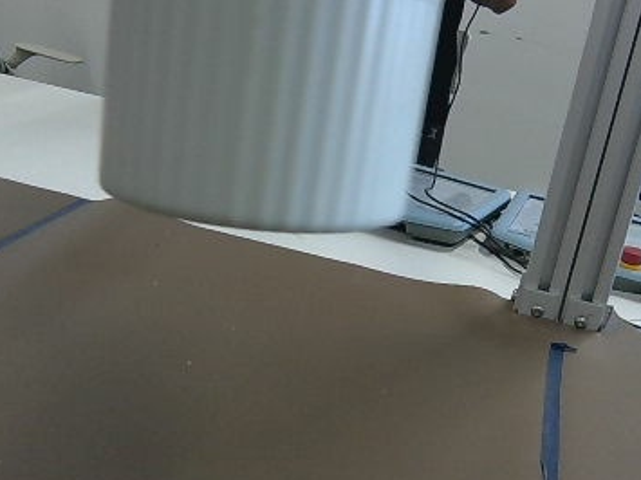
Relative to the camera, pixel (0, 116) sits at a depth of 128 centimeters.
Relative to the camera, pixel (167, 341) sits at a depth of 52 centimeters.
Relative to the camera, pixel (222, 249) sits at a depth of 66 centimeters.
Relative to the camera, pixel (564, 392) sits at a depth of 52 centimeters.
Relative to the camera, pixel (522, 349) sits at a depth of 57 centimeters.
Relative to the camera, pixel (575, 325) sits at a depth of 60 centimeters.
